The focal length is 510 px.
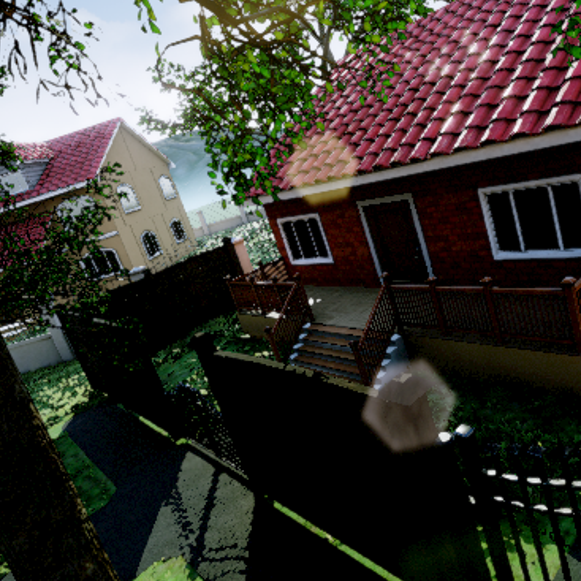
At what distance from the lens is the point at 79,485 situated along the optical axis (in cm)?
1035

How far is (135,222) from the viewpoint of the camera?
31.4 meters

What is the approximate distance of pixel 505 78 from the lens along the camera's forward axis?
28.1ft

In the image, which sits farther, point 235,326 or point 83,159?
point 83,159

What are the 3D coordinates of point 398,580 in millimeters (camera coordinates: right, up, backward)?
(1198, -3114, -5493)

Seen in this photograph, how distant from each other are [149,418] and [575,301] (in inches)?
353

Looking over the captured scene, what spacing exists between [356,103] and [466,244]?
207 inches

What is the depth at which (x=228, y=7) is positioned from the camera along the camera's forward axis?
5.55 m

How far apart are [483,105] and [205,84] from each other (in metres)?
19.9

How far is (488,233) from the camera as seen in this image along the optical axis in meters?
9.19

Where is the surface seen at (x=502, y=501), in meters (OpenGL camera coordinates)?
(1.63, -1.60, -3.74)

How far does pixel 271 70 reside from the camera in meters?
5.75

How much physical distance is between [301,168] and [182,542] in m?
8.46

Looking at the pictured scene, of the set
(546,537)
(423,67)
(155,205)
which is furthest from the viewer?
(155,205)

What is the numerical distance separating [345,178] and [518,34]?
4.39 m

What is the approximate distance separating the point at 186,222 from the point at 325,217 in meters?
26.8

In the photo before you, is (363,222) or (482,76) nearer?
(482,76)

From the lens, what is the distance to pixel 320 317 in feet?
38.9

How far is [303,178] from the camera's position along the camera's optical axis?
12.4 m

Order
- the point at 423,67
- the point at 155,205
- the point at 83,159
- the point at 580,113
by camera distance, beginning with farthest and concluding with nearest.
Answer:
the point at 155,205
the point at 83,159
the point at 423,67
the point at 580,113

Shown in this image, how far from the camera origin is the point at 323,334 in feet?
36.6

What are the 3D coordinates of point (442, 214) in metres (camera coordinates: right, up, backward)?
(3.13, 1.57, -9.92)
